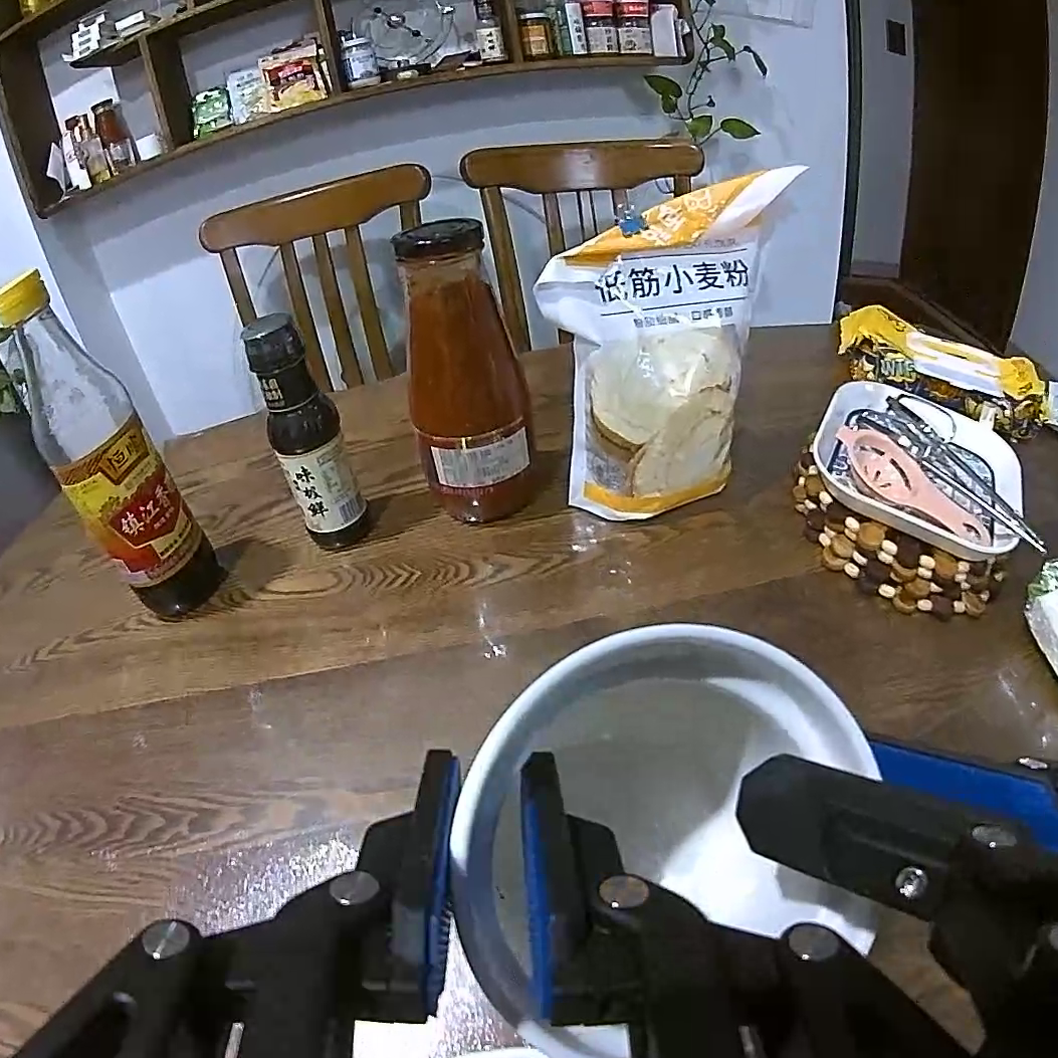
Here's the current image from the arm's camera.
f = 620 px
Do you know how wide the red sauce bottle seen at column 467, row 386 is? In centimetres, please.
6.3 cm
